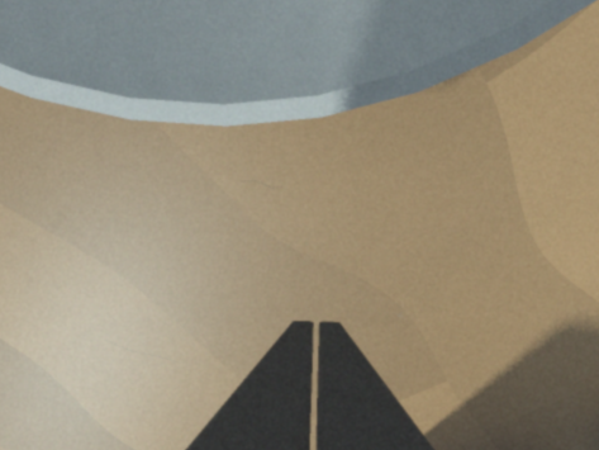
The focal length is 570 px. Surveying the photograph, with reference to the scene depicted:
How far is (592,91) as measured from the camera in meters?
0.094

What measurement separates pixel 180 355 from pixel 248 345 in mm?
17

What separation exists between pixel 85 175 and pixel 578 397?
12.6cm

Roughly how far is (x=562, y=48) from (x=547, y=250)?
41 millimetres

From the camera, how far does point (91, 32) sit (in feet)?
0.236

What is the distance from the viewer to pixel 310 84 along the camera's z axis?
7.2cm

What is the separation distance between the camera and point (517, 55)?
91 millimetres

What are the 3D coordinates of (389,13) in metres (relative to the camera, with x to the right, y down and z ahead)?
(0.011, -0.026, 0.070)

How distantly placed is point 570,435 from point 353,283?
8.1 cm

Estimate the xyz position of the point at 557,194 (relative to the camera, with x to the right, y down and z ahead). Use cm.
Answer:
(4.8, -0.6, 10.6)

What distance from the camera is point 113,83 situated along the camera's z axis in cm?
7.3

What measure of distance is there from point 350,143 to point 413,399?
7.5cm

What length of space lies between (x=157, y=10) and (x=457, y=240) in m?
0.070

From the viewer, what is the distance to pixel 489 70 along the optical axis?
0.092 meters

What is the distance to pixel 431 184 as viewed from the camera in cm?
10.5

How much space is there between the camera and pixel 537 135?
0.099 metres

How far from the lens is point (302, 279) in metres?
0.120

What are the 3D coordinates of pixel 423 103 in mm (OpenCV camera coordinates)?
(21, -20, 96)
